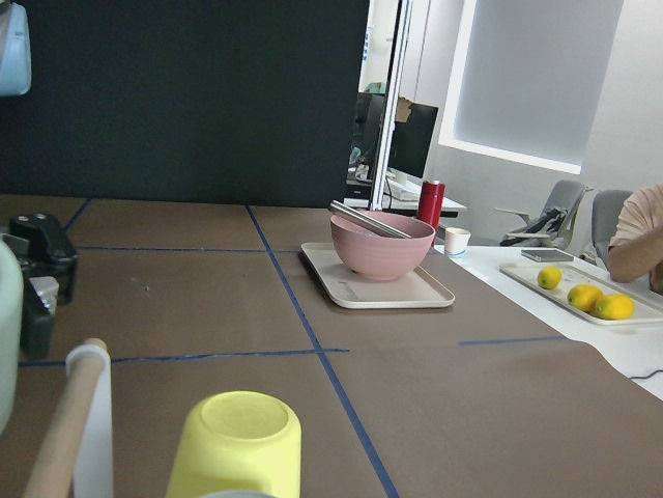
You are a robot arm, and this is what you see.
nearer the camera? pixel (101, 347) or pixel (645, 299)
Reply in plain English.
In the comparison between pixel (101, 347) and pixel (645, 299), the closer to the camera is pixel (101, 347).
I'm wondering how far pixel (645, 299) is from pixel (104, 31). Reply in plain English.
Going straight from pixel (104, 31) to pixel (645, 299) covers 1.532 m.
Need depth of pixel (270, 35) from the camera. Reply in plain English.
The distance between the camera and pixel (270, 35) comes out to 1.264 m.
